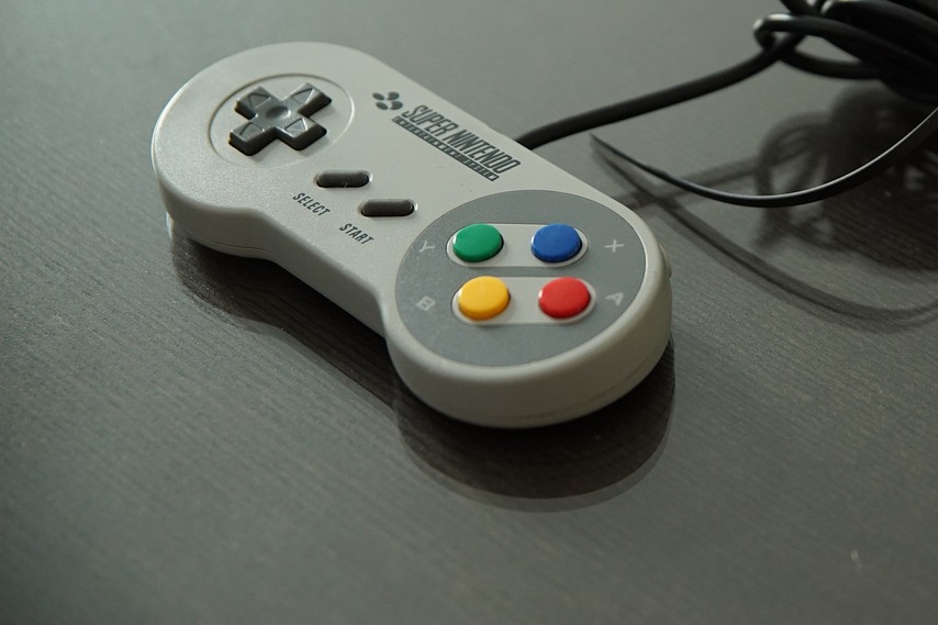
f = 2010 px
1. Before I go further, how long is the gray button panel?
2.1in.
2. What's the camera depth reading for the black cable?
19.8in.
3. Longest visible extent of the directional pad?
1.0in.
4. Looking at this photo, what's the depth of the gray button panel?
17.2in.
